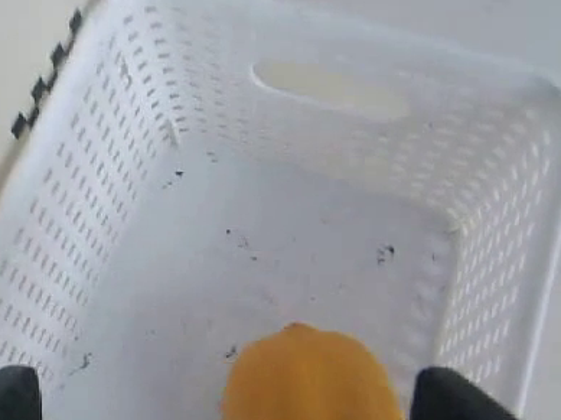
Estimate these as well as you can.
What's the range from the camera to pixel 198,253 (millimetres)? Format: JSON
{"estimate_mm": 280}

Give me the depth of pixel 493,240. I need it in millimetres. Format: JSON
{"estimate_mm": 238}

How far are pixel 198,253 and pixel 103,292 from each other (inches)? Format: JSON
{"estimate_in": 1.6}

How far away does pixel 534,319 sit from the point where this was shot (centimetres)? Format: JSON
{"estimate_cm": 18.4}

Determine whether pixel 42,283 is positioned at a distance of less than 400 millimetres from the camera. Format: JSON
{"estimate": true}

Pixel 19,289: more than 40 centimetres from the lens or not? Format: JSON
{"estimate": false}

